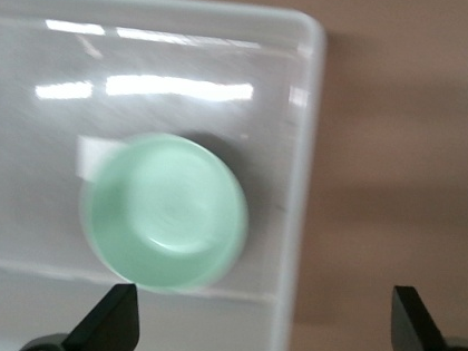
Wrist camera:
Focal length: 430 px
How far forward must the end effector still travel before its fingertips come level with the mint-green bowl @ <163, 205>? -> about 19.9 centimetres
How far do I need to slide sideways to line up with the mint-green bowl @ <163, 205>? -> left 9.8 centimetres
